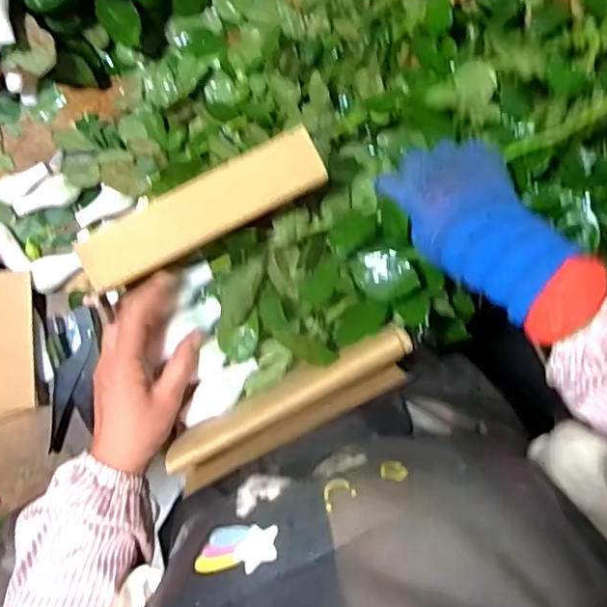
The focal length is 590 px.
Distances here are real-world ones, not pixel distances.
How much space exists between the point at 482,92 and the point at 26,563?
1.845 feet

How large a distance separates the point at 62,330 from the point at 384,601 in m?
0.47

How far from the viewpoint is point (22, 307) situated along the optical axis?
620mm

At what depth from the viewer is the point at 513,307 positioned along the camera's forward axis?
42.7cm

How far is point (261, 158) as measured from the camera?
466 mm

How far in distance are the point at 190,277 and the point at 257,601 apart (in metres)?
0.29

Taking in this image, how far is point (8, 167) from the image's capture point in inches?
24.15

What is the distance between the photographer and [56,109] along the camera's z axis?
612 millimetres

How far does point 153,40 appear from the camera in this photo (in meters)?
0.59

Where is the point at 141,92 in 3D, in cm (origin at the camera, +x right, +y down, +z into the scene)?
(-18.5, -24.1, 61.5)

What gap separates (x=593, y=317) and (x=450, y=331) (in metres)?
0.25

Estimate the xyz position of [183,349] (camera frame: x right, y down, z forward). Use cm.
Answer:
(-10.7, 3.4, 52.1)

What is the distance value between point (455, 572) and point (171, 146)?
463 millimetres

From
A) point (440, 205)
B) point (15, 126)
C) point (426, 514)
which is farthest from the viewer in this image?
point (15, 126)

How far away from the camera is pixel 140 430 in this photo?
493 millimetres

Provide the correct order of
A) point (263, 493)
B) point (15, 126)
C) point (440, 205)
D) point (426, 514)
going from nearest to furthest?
point (426, 514), point (263, 493), point (440, 205), point (15, 126)

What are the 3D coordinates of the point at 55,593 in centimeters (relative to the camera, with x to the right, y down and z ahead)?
(-18.2, 20.0, 46.1)

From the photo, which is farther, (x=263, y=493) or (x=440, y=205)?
(x=440, y=205)

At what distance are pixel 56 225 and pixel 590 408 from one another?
0.52m

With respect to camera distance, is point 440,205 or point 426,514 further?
point 440,205

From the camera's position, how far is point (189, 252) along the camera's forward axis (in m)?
0.48

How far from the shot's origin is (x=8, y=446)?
2.118ft
